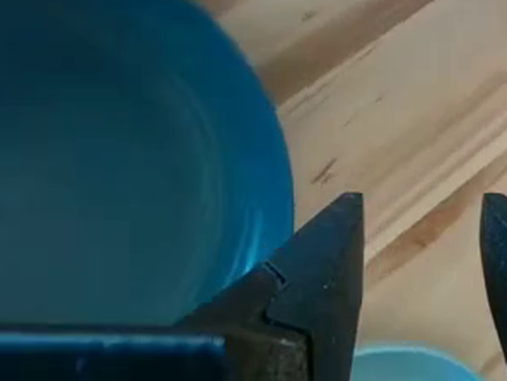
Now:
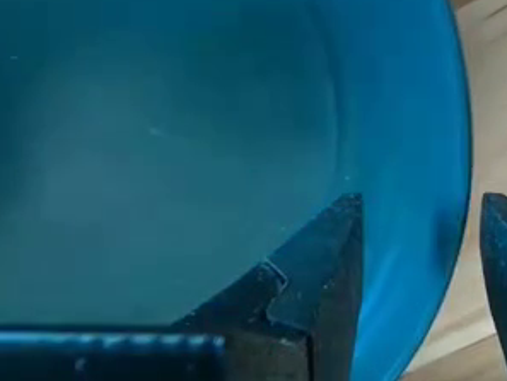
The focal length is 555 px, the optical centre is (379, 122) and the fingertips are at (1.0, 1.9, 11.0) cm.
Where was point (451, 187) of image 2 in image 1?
[282, 204]
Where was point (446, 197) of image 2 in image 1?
[280, 211]
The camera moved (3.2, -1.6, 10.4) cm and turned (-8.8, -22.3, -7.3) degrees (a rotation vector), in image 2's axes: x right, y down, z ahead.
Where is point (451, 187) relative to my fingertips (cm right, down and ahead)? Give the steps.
In image 1: (282, 204)
Lens distortion: small
With the camera's turn undone = (282, 204) rotated by (8.8, 22.3, 7.3) degrees = (496, 119)
Shift in y = 119 - 187 = -68 px
Pixels from centre = 119 - 122 = -3 px
Depth = (focal length · move down - pixels from centre · move ahead) / shift = (555 · (-1.6) - (-3) · 10.4) / (-68) = (-888 - (-31.2)) / (-68) = -856.8 / (-68) = 12.6 cm
Right of the camera = (x - centre x) · depth / focal length = (451 - 379) · 12.6 / 555 = 1.6 cm
Down from the camera = (y - centre y) · depth / focal length = (187 - 122) · 12.6 / 555 = 1.5 cm
From the fingertips = (right, down, depth) - fingertips = (1.6, 1.5, 12.6) - (1.0, 1.9, 11.0) = (0.6, -0.4, 1.6) cm
Between the fingers? no
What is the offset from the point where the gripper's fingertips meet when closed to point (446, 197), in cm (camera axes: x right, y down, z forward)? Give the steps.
In image 1: (280, 211)
Lens distortion: small
With the camera's turn undone = (280, 211) rotated by (8.8, 22.3, 7.3) degrees = (494, 125)
Shift in y = 125 - 197 = -72 px
Pixels from centre = 125 - 122 = 3 px
Depth = (focal length · move down - pixels from centre · move ahead) / shift = (555 · (-1.6) - 3 · 10.4) / (-72) = (-888 - 31.2) / (-72) = -919.2 / (-72) = 12.8 cm
Right of the camera = (x - centre x) · depth / focal length = (446 - 379) · 12.8 / 555 = 1.5 cm
Down from the camera = (y - centre y) · depth / focal length = (197 - 122) · 12.8 / 555 = 1.7 cm
From the fingertips = (right, down, depth) - fingertips = (1.5, 1.7, 12.8) - (1.0, 1.9, 11.0) = (0.5, -0.2, 1.8) cm
Between the fingers? no
